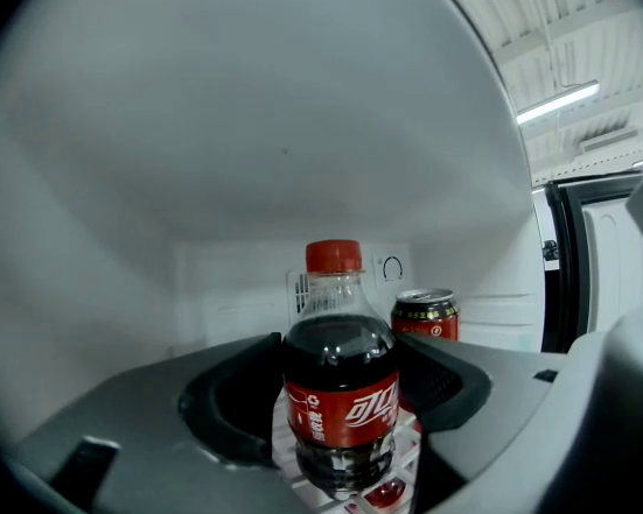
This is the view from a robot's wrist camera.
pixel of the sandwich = Not in frame.
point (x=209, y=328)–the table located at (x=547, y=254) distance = Not in the image.
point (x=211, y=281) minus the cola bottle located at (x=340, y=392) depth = 3 in.
